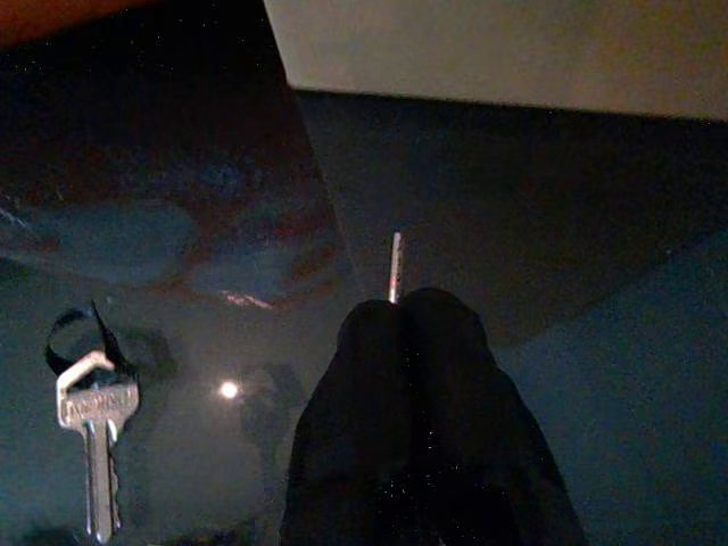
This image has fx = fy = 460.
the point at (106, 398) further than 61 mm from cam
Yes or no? Yes.
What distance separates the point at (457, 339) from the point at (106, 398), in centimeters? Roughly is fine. ~11 cm.
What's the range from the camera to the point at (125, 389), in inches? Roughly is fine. ~5 in.
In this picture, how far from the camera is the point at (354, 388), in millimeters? ~64 mm.
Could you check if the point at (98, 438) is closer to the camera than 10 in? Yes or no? Yes.
